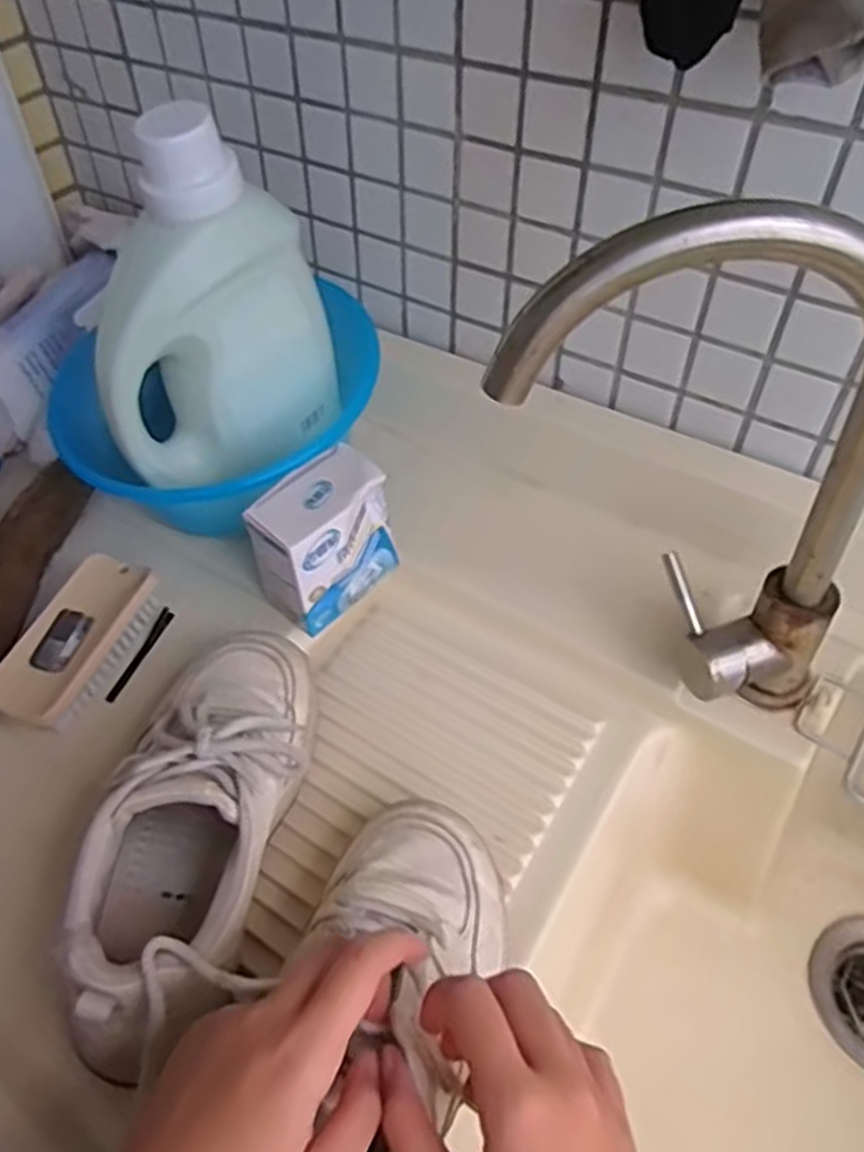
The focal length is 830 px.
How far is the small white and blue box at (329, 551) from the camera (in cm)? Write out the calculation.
Edges: (261, 589), (385, 476)
Actual size across the line of sight ≈ 11.9 cm
Size in pixels = √((385 − 261)² + (589 − 476)²) = 168 px
Distance = focal length × actual size ÷ size in pixels = 830 × 11.9 ÷ 168 = 58.8 cm
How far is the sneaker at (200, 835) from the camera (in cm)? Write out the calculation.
Edges: (255, 634), (107, 1082)
Actual size across the line of sight ≈ 26.1 cm
Size in pixels = √((255 − 107)² + (1082 − 634)²) = 472 px
Distance = focal length × actual size ÷ size in pixels = 830 × 26.1 ÷ 472 = 45.9 cm
